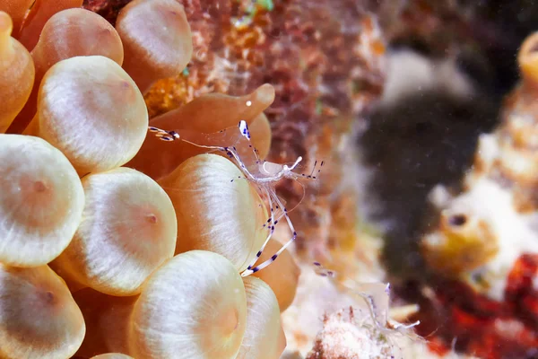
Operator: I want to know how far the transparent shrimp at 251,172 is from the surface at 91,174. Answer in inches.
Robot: 1.0 inches.
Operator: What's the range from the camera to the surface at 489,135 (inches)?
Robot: 5.0 inches.
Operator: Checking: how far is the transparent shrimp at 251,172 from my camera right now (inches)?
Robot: 4.1 inches.
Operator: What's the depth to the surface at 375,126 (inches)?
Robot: 5.2 inches.
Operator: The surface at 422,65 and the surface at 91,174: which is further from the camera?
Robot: The surface at 422,65.
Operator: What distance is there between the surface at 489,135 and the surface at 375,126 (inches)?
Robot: 0.8 inches.
